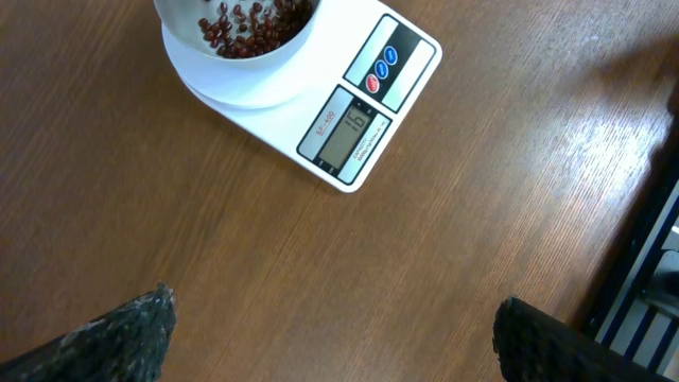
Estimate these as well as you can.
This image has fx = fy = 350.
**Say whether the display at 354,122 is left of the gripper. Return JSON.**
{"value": false}

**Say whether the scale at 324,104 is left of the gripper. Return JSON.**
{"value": true}

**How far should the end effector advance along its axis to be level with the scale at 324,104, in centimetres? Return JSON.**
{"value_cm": 22.1}

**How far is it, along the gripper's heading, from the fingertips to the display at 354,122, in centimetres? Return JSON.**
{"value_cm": 21.7}

